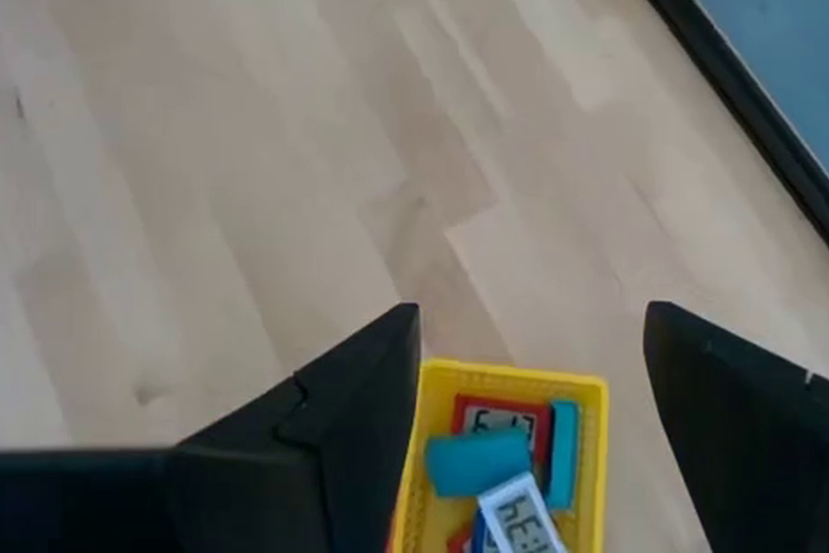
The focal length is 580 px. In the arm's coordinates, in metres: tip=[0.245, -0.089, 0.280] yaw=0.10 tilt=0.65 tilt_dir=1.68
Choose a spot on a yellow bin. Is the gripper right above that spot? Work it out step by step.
Yellow bin: pixel (505, 381)
Spot straight below the gripper: (504, 380)
Gap right in the image ≈ 0.001 m
Gap up in the image ≈ -0.001 m
Image right, in the arm's axes = (cos(yaw), sin(yaw)) = (cos(0.10), sin(0.10)) = (0.995, 0.100)
Image up, in the arm's axes = (-sin(yaw), cos(yaw)) = (-0.100, 0.995)
Move = gap right × image right + gap up × image up = 0.001 × (0.995, 0.100) + (-0.001) × (-0.100, 0.995) = (0.001, -0.001) m
Goal = tip + move = (0.245, -0.089) + (0.001, -0.001) = (0.246, -0.090) m
Distance to move = √(0.001² + (-0.001)²) = 0.001 m
Lined up (within 0.02 m)? 0.001 < 0.02, so yes
